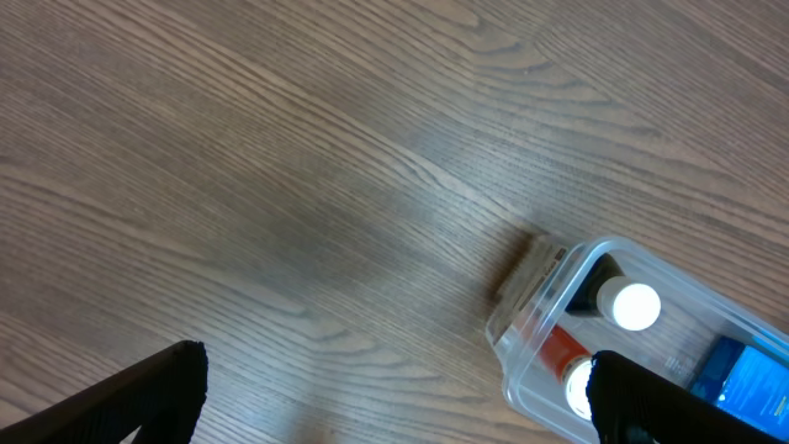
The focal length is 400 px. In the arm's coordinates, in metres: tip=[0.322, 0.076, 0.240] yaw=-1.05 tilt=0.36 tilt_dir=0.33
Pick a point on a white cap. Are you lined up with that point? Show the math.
White cap: at (629, 300)
Where the gripper would land: (374, 233)
Offset right in the image ~ 0.150 m
Offset up in the image ~ -0.026 m
Image right, in the arm's axes = (cos(yaw), sin(yaw)) = (cos(-1.05), sin(-1.05)) = (0.498, -0.867)
Image up, in the arm's axes = (-sin(yaw), cos(yaw)) = (0.867, 0.498)
Move = offset right * image right + offset up * image up = 0.150 * (0.498, -0.867) + (-0.026) * (0.867, 0.498) = (0.052, -0.143) m
New position = tip + move = (0.322, 0.076) + (0.052, -0.143) = (0.374, -0.067) m
Distance to move = sqrt(0.052**2 + (-0.143)**2) = 0.152 m
Lined up (within 0.02 m)? 0.152 >= 0.02, so no
